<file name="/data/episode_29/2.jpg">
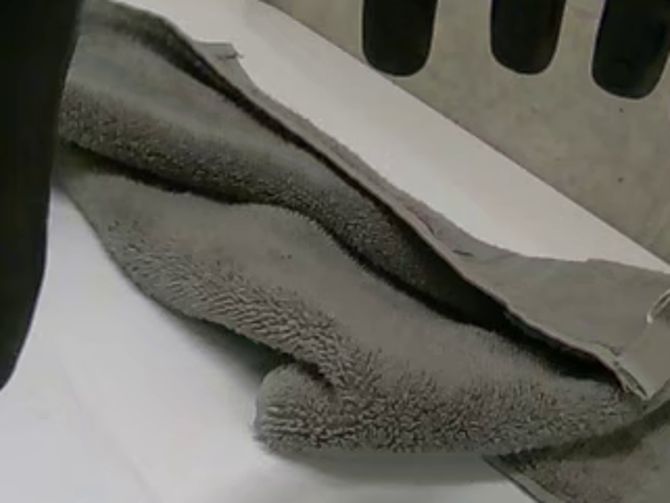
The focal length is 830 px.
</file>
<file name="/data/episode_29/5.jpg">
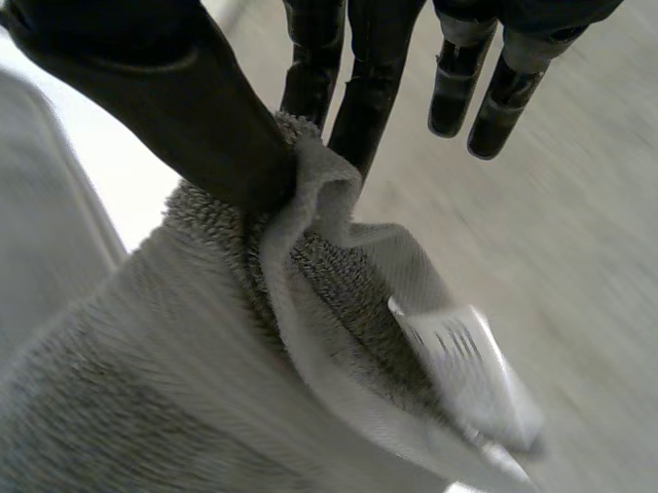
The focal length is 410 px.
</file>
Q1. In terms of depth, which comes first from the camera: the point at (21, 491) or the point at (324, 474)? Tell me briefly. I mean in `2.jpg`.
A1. The point at (21, 491), it seems.

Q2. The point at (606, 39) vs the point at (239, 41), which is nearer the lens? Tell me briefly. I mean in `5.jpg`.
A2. That would be the point at (606, 39).

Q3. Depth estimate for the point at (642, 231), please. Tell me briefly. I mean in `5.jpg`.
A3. The depth is 491 mm.

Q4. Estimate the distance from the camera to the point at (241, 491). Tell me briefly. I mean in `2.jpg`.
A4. About 261 mm.

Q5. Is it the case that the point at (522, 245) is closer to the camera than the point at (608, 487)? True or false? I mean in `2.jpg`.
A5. false

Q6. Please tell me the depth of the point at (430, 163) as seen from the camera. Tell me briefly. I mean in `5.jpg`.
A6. That's 645 mm.

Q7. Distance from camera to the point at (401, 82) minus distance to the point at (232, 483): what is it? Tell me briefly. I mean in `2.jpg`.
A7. 598 mm farther.

